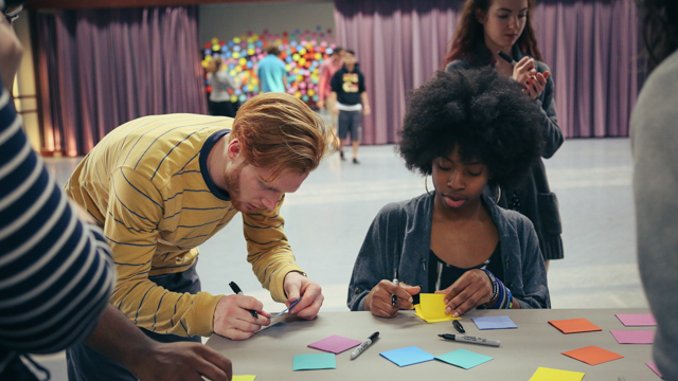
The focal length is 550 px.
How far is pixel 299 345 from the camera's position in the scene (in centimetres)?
120

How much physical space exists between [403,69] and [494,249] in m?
9.06

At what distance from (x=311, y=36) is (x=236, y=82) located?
1746 mm

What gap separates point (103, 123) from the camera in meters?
10.5

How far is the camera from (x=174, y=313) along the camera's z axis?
1301 mm

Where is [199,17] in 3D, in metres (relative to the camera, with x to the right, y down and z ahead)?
(-2.69, -3.35, 10.73)

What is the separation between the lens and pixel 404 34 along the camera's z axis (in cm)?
1030

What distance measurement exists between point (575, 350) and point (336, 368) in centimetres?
49

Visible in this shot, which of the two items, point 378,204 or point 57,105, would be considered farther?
point 57,105

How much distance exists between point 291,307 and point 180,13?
10043mm

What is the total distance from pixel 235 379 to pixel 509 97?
1.15 meters

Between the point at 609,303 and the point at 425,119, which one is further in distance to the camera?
the point at 609,303

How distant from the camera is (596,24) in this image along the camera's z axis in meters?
10.0

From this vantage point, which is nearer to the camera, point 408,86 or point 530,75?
point 530,75

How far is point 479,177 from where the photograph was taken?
166 cm

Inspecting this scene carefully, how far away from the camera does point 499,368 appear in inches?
42.0

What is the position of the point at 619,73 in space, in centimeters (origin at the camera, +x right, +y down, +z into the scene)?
(512, -214, 1014)

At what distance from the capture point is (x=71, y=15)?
33.9 feet

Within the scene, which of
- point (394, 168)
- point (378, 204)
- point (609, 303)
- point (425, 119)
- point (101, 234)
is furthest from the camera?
point (394, 168)

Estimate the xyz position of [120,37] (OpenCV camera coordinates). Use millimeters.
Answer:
(-4102, -2870, 10406)

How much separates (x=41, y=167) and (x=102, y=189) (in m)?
0.95

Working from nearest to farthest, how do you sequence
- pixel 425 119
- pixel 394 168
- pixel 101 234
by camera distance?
pixel 101 234, pixel 425 119, pixel 394 168

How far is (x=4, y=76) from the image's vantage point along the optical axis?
70cm
